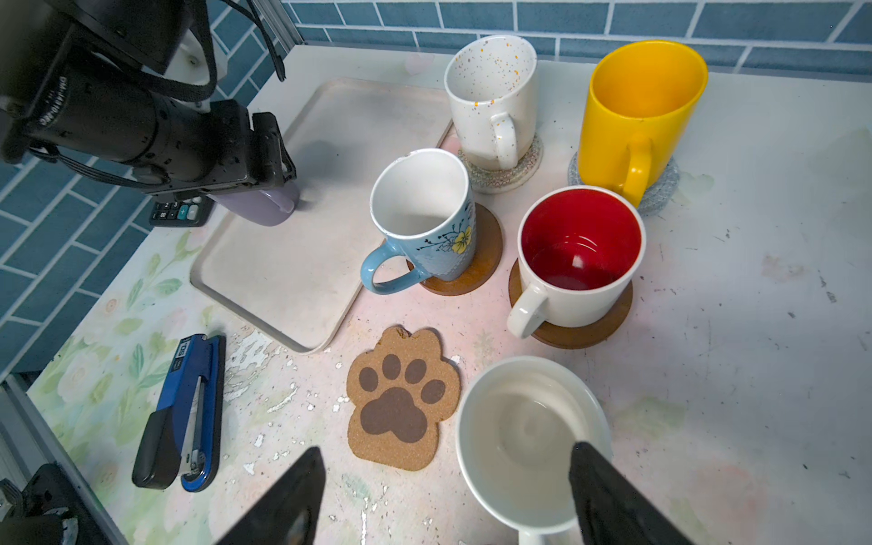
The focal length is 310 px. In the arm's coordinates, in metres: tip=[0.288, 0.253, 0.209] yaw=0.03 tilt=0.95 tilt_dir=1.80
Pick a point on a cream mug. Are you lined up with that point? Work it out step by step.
Cream mug: at (514, 425)
Spot straight below the gripper: (486, 453)
Gap right in the picture ~ 0.015 m
Gap up in the picture ~ 0.018 m
Picture right, in the arm's axes = (cos(yaw), sin(yaw)) = (cos(0.03), sin(0.03)) = (1.000, 0.030)
Picture up, in the arm's axes = (-sin(yaw), cos(yaw)) = (-0.030, 1.000)
Move = gap right * picture right + gap up * picture up = 0.015 * (1.000, 0.030) + 0.018 * (-0.030, 1.000) = (0.014, 0.018) m
New position = tip + move = (0.288, 0.253) + (0.014, 0.018) = (0.302, 0.271) m
Distance to move = sqrt(0.014**2 + 0.018**2) = 0.023 m
Lined up (within 0.02 m)? 0.023 >= 0.02, so no
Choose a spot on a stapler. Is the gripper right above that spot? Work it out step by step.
Stapler: at (184, 410)
Spot straight below the gripper: (486, 453)
Gap right in the picture ~ -0.319 m
Gap up in the picture ~ 0.037 m
Picture right, in the arm's axes = (cos(yaw), sin(yaw)) = (cos(0.03), sin(0.03)) = (1.000, 0.030)
Picture up, in the arm's axes = (-sin(yaw), cos(yaw)) = (-0.030, 1.000)
Move = gap right * picture right + gap up * picture up = -0.319 * (1.000, 0.030) + 0.037 * (-0.030, 1.000) = (-0.320, 0.027) m
New position = tip + move = (0.288, 0.253) + (-0.320, 0.027) = (-0.032, 0.280) m
Distance to move = sqrt((-0.320)**2 + 0.027**2) = 0.321 m
Lined up (within 0.02 m)? 0.321 >= 0.02, so no
